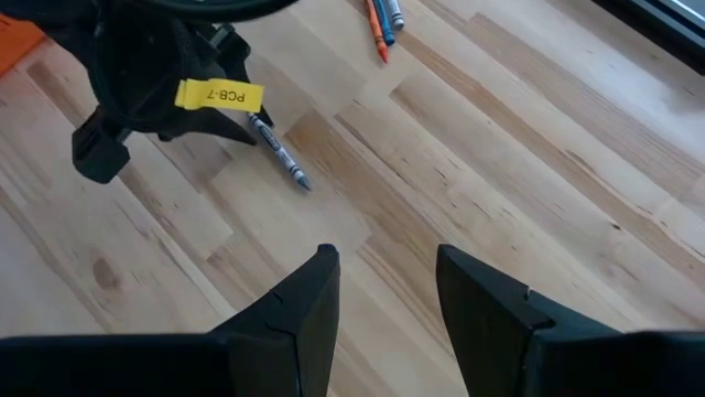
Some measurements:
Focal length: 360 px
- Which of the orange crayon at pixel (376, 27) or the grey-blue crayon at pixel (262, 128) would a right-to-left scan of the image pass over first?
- The orange crayon.
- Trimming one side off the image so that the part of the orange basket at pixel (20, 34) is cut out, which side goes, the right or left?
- Left.
